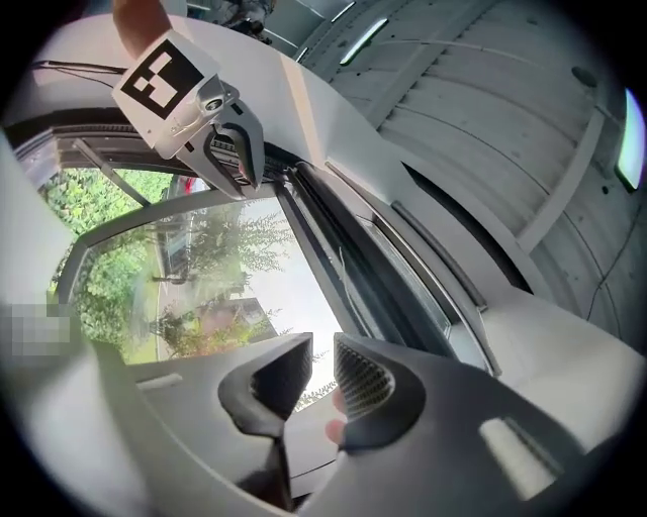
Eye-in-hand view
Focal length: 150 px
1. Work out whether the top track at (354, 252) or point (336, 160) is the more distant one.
Looks like point (336, 160).
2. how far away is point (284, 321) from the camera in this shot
Roughly 25.8 centimeters.
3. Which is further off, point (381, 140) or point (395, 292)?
Point (381, 140), by depth.
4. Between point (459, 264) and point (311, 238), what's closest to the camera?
Point (311, 238), it seems.
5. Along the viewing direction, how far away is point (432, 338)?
Roughly 17.6 centimeters.
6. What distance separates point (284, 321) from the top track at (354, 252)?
Straight line: 17.3 centimeters.
